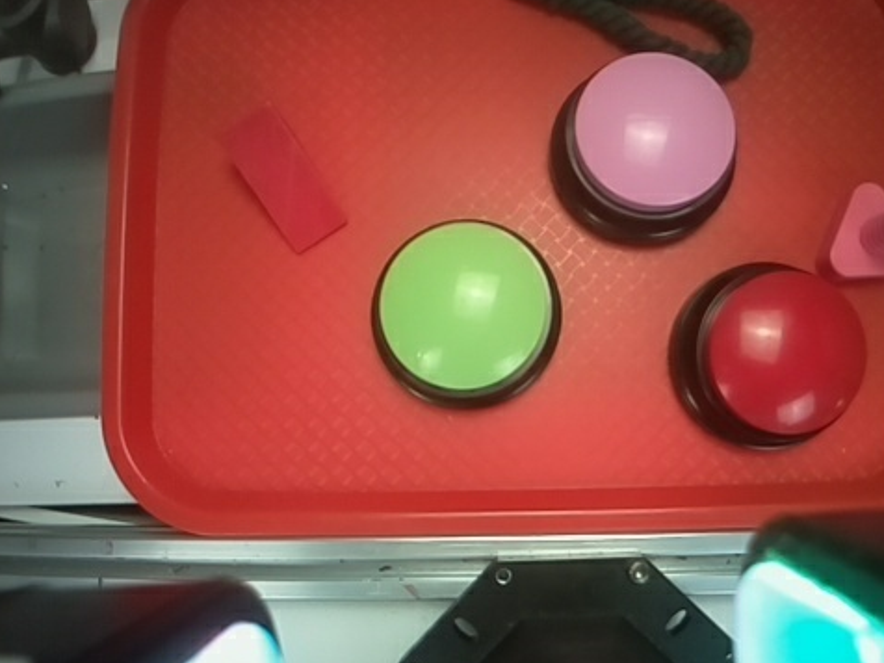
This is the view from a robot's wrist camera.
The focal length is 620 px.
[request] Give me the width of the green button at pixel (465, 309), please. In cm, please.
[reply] 7.1
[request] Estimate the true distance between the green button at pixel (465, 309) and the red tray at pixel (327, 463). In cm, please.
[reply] 10.0
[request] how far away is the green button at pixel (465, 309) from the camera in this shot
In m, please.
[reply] 0.251
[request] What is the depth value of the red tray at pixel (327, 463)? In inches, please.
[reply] 11.2
